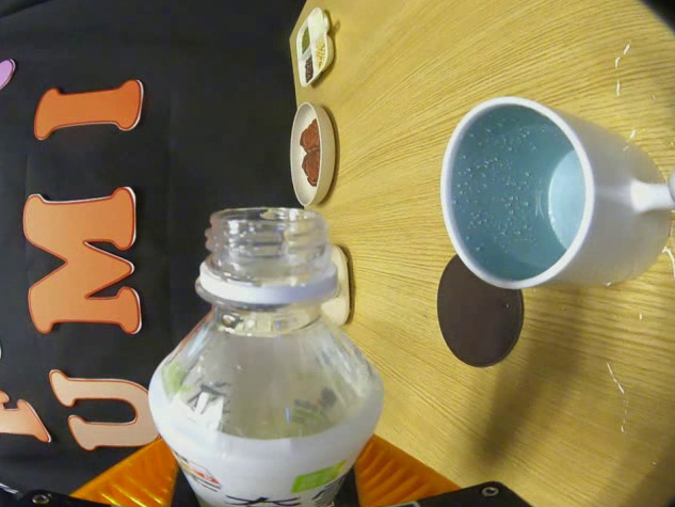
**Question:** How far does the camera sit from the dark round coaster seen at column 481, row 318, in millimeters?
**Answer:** Somewhere near 242 mm.

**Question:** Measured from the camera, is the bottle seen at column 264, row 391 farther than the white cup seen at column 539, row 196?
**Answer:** no

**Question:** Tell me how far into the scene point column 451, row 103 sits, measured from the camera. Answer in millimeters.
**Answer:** Point column 451, row 103 sits about 262 mm away.

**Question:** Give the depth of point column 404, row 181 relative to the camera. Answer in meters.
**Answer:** Roughly 0.346 m from the viewpoint.

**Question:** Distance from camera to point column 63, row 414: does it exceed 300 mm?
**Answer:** yes

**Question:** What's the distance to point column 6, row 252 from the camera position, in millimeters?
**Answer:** About 557 mm.

